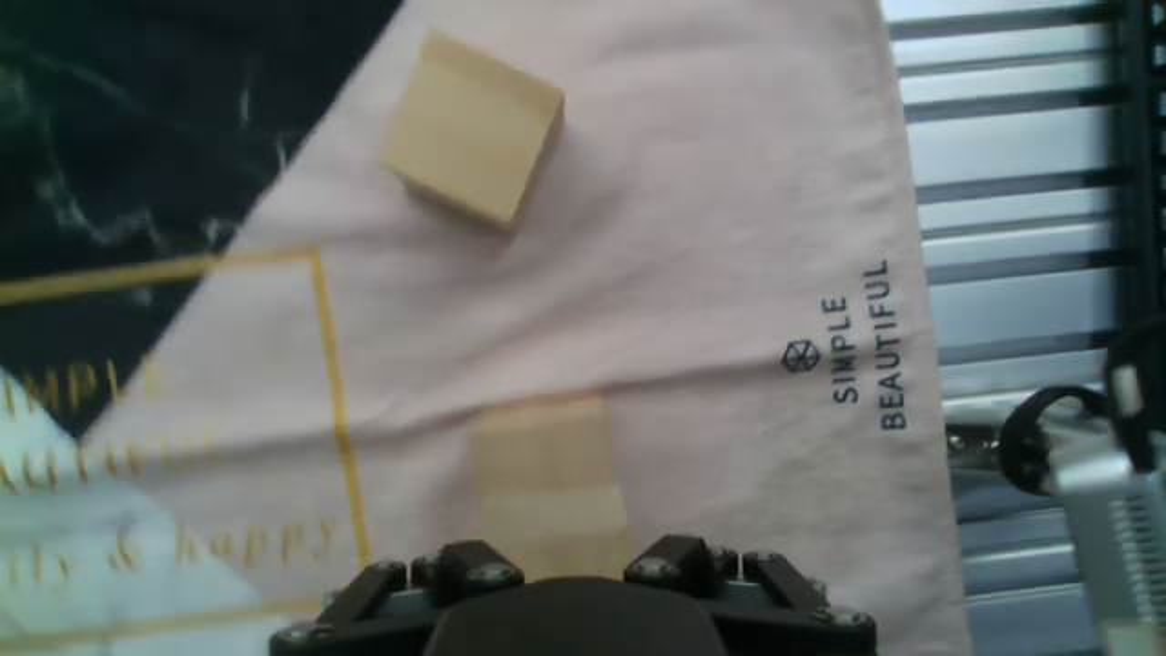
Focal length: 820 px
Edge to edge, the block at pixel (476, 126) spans 6.3 centimetres.
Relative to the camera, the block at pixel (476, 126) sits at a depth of 34.1 centimetres.
